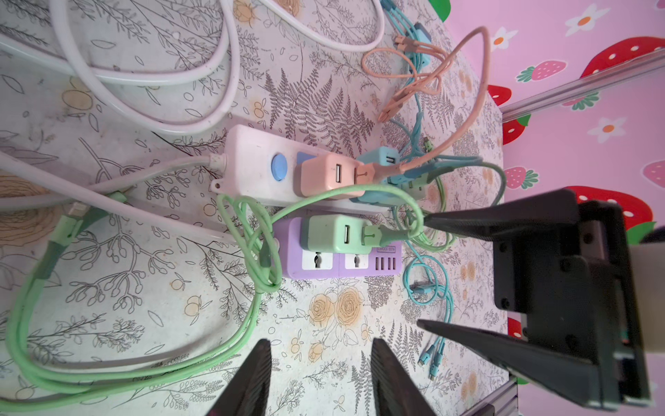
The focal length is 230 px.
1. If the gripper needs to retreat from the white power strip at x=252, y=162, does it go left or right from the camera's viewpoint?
right
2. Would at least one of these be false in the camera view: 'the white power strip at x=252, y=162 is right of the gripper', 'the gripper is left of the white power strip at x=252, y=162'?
yes
